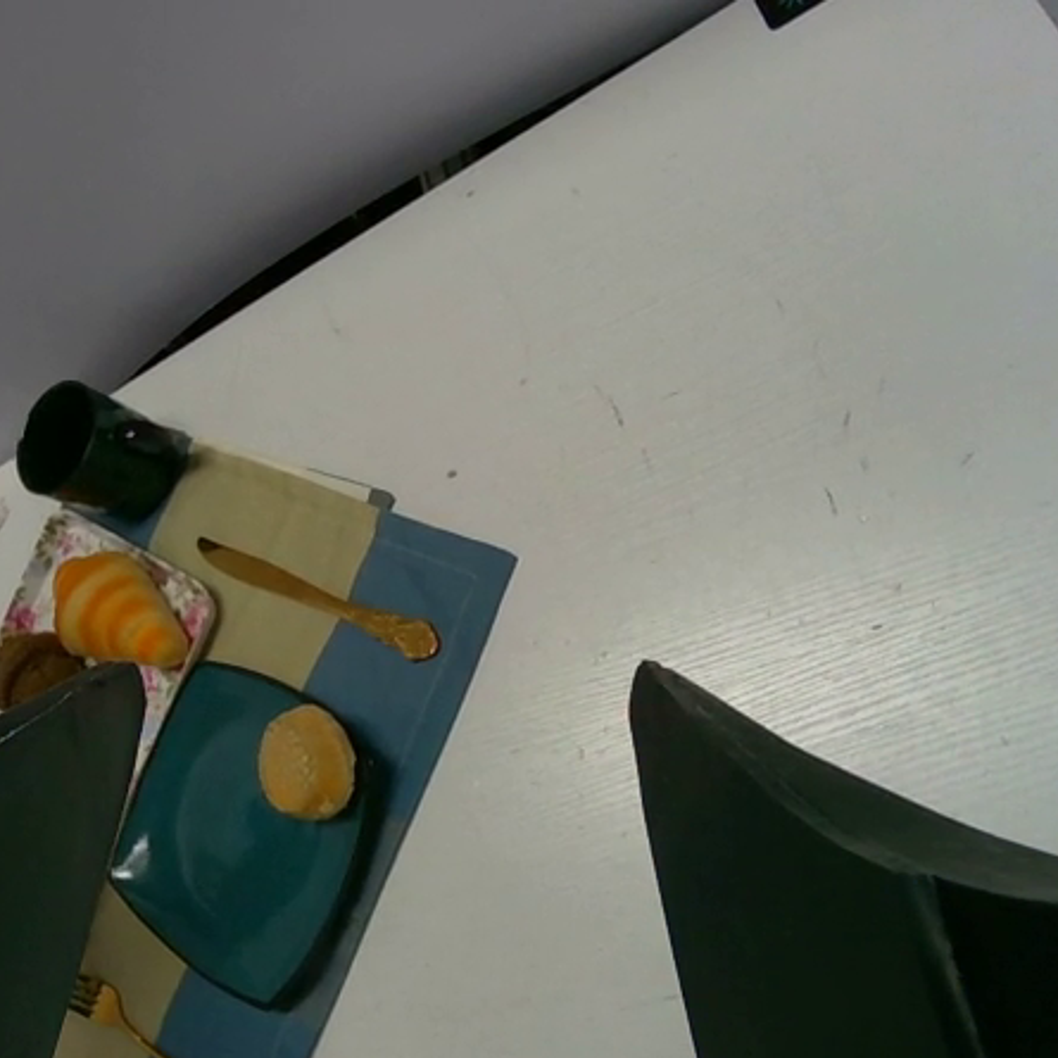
With the gripper at the image centre, which of its sides is more likely to bump the orange croissant, left or right?
=> left
If the robot visits the orange croissant first and then the round bun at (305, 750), which way does it travel between them, right or left?
=> right
The round bun would linger in the frame longest under a pan in which direction, right or left?
=> left
